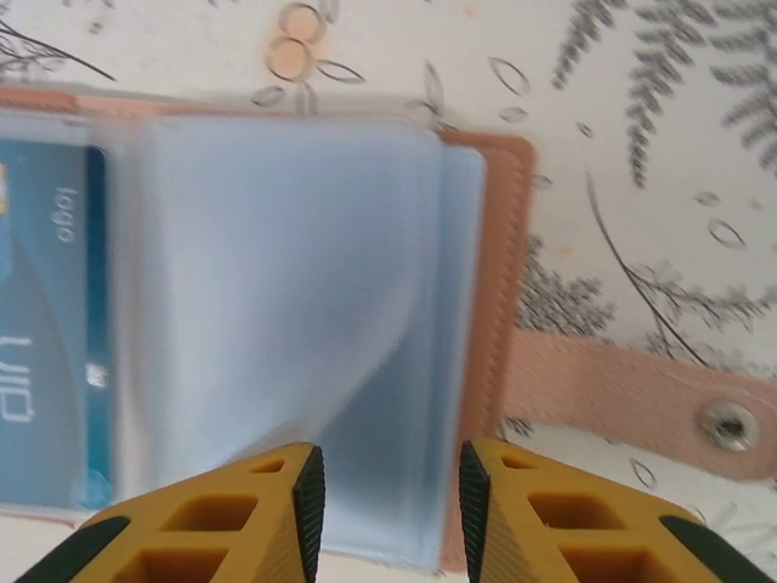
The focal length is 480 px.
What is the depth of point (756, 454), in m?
0.112
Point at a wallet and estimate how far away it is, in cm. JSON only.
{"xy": [317, 272], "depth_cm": 10.1}
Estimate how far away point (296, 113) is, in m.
0.106
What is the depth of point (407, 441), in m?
0.106
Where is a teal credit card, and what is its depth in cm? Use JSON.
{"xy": [55, 361], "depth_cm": 10.9}
